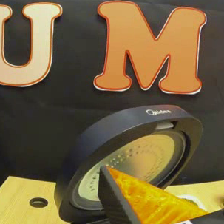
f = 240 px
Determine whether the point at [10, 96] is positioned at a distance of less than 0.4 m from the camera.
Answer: No
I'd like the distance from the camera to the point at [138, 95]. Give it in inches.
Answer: The camera is 29.2 in from the point at [138, 95].
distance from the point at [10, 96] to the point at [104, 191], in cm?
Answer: Approximately 71.2 cm.
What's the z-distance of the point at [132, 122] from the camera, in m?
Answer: Looks like 0.256 m.
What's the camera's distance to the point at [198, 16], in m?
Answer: Roughly 0.664 m from the viewpoint.
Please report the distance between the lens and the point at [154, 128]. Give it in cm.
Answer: It's 26.9 cm away.
